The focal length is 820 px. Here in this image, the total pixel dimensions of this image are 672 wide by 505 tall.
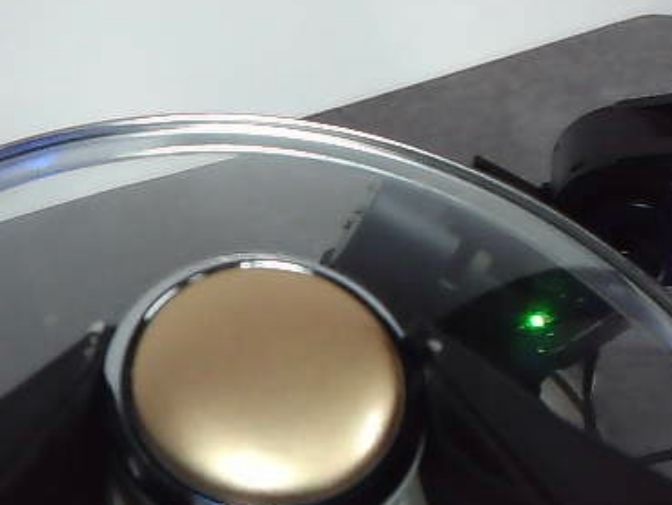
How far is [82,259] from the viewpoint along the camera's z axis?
20.1cm

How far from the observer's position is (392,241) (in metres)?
0.212

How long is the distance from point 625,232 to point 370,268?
0.826 ft

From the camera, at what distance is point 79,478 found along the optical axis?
103 millimetres

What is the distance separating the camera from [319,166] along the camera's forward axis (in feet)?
0.706

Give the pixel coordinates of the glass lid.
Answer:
[30, 272]

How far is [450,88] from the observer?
3.514 ft

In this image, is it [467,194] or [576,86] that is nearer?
[467,194]

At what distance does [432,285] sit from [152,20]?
0.695 metres

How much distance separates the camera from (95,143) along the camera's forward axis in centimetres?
20.5

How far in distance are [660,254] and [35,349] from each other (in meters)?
0.336

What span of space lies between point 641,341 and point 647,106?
24.9 centimetres

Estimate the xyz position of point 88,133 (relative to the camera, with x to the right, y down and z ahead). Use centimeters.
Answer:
(-6.3, -3.0, 20.5)

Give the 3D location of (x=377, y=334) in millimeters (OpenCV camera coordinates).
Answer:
(5, 11, 113)

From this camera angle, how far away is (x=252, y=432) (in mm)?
101

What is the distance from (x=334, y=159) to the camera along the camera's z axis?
215 millimetres

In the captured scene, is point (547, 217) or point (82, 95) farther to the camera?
point (82, 95)

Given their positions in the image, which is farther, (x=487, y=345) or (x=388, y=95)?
(x=388, y=95)
